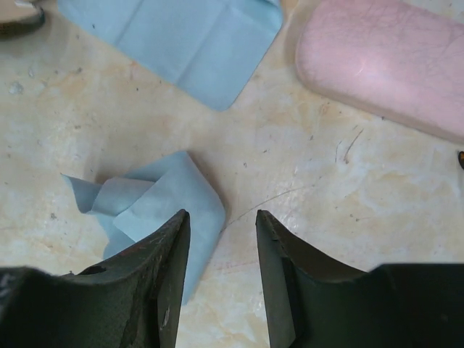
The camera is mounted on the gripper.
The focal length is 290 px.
Q: How much do the fingers need to go left or right to get in line with the pink case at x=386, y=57?
1: 9.3 cm left
2: 9.3 cm right
A: 2
Q: whats the distance gripper tips -> the light-blue cloth at x=133, y=204
1: 2.6 cm
2: 0.6 cm
3: 1.2 cm
4: 5.6 cm
A: 4
Q: How far ahead of the fingertips, along the approach axis, is the pink case?
1: 15.5 cm
2: 31.1 cm
3: 7.7 cm
A: 3
